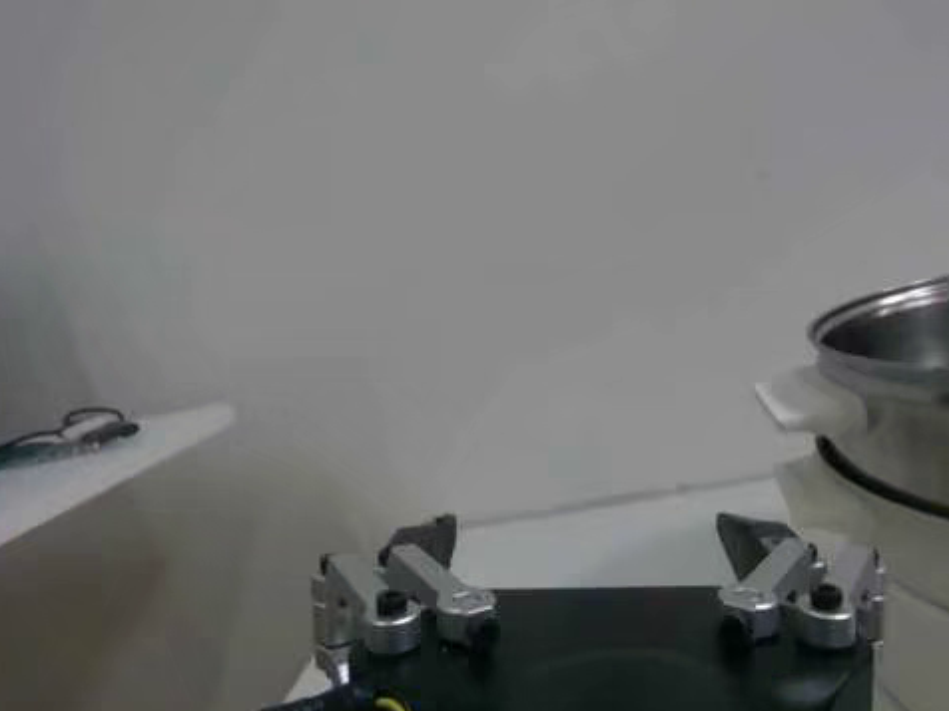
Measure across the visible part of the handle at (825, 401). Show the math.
True span ≈ 5.5 cm
Edges: (760, 401), (862, 401)
Span in the image = 862 − 760 = 102 px
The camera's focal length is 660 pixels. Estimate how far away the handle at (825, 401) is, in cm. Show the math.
Distance = focal length × true span ÷ span in the image = 660 × 5.5 ÷ 102 = 35.6 cm
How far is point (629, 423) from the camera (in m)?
0.728
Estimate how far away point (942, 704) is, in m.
0.337
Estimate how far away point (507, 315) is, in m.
0.711
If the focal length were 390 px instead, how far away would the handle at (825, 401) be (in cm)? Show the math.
Distance = focal length × true span ÷ span in the image = 390 × 5.5 ÷ 102 = 21.0 cm
